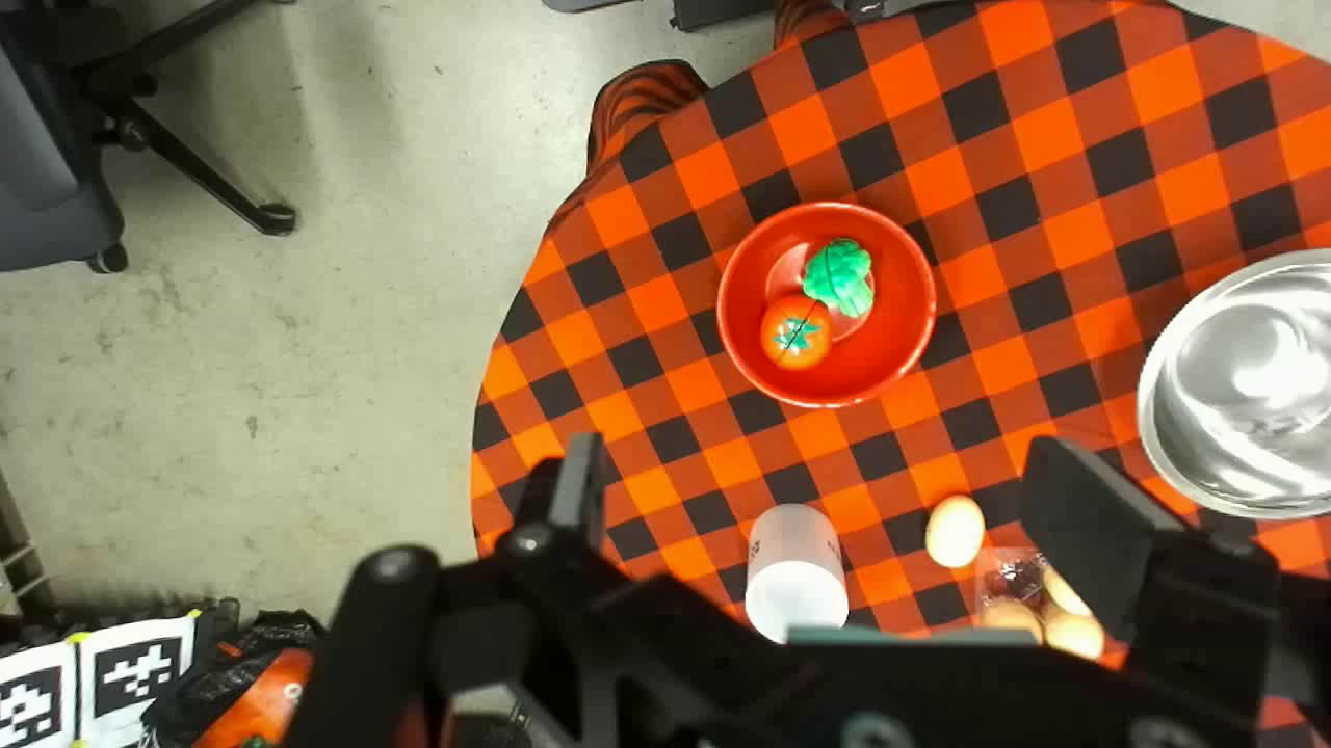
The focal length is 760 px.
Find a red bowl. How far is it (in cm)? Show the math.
Pixel: (894, 345)
Edges: (716, 305), (936, 305)
Apparent size = 936 - 716 = 220 px
Real size ≈ 16.8 cm
Depth = focal length · real size / apparent size = 760 · 16.8 / 220 = 58.0 cm
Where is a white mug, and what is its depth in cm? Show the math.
Pixel: (794, 545)
Edges: (746, 578), (842, 564)
Apparent size = √((842 - 746)² + (578 - 564)²) = 97 px
Real size ≈ 8.2 cm
Depth = focal length · real size / apparent size = 760 · 8.2 / 97 = 64.2 cm
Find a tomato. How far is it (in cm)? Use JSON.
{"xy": [797, 330], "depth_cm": 63.1}
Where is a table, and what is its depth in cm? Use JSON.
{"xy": [666, 405], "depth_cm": 70.9}
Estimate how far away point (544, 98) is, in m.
1.424
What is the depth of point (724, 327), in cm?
61.9
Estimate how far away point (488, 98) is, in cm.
144.2
